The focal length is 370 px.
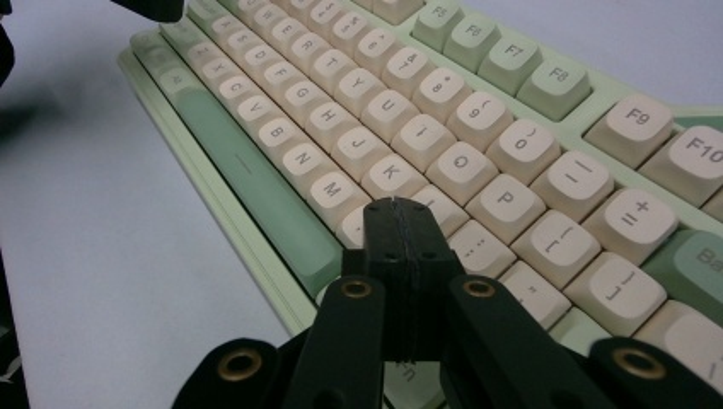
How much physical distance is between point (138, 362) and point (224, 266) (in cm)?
4.6

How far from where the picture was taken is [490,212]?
0.113m

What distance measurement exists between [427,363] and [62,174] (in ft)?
0.711

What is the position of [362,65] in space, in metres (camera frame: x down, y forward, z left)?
(-0.059, 0.159, -0.001)

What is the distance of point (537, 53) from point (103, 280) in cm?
19.8

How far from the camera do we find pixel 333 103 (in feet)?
0.488

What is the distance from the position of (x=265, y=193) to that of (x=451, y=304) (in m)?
0.089

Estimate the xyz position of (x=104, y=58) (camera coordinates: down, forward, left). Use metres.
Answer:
(-0.100, 0.252, 0.175)

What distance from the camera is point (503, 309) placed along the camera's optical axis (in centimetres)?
6.0

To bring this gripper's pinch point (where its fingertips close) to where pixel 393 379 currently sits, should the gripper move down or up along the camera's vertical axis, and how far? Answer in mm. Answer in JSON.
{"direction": "down", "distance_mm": 35}

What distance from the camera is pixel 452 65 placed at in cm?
14.8

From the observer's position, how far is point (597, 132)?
0.118 m

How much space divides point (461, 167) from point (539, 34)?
0.385 ft

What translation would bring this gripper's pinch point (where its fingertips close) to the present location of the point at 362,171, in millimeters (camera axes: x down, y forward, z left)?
(-18, 19, 8)

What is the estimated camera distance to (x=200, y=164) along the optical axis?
15.4 cm

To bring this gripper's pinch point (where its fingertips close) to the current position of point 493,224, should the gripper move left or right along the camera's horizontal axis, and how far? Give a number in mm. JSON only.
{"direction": "right", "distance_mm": 32}

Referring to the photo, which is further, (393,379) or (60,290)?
(60,290)

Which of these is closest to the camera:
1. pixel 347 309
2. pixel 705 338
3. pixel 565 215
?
pixel 347 309

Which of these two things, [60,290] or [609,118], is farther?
[60,290]

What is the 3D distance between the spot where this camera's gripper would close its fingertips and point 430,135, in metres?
0.039

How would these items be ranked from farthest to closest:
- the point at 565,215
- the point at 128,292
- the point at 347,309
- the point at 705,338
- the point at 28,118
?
the point at 28,118 → the point at 128,292 → the point at 565,215 → the point at 705,338 → the point at 347,309

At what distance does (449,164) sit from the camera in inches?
4.86

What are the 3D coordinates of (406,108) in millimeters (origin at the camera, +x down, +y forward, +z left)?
(-36, 138, -17)

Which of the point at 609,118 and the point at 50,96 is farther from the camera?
the point at 50,96

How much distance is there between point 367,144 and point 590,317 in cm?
8.7

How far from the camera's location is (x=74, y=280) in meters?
0.163

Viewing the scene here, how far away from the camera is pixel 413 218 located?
85mm
